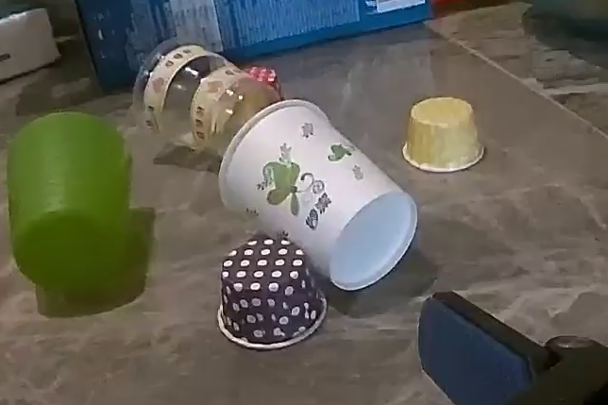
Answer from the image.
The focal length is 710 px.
Query: Does the green plastic cup at pixel (66, 161) measure more than 3.7 cm in width? Yes or no?
Result: Yes.
Query: Is the teal bowl at pixel (591, 0) positioned on the right or on the left of the paper cup at pixel (292, 175), as seen in the image?
Result: Right.
Query: The paper cup at pixel (292, 175) is the destination. Which way should the green plastic cup at pixel (66, 161) be pushed: left or right?
Result: Right.
Query: vertically in the picture, does the teal bowl at pixel (591, 0) go down or up to reach the paper cup at pixel (292, 175)?
Result: Down.
Query: Is the width of the paper cup at pixel (292, 175) smaller than 4 cm? Yes or no?
Result: No.
Query: To get to the teal bowl at pixel (591, 0), what vertical direction in the photo does the green plastic cup at pixel (66, 161) need to move in?
Result: Up.
